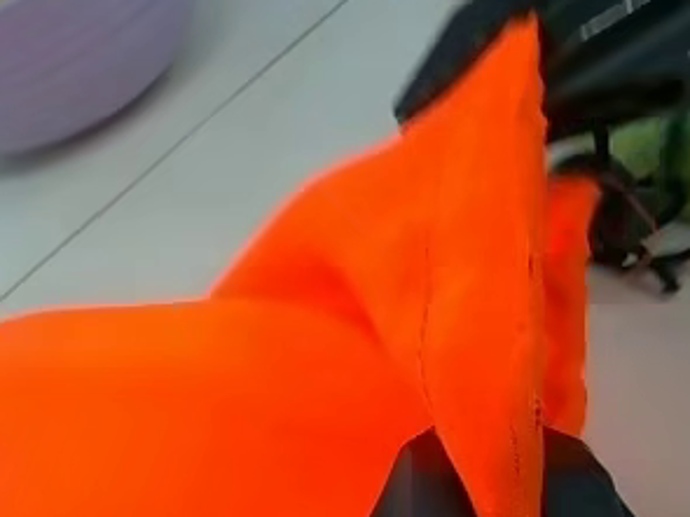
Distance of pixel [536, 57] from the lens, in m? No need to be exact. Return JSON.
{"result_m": 0.12}
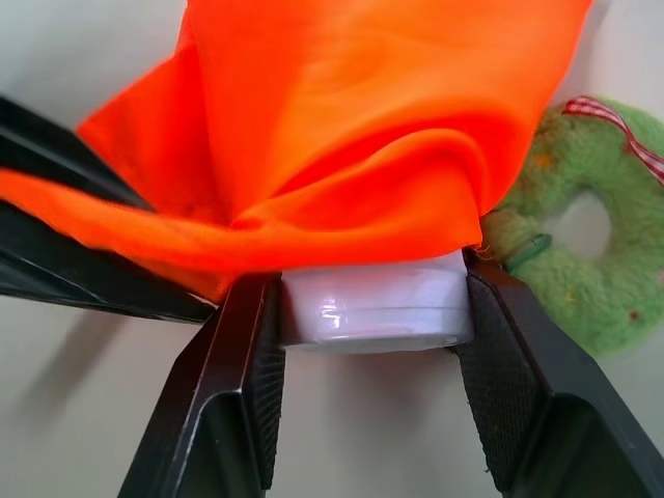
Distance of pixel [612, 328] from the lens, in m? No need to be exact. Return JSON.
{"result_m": 0.10}
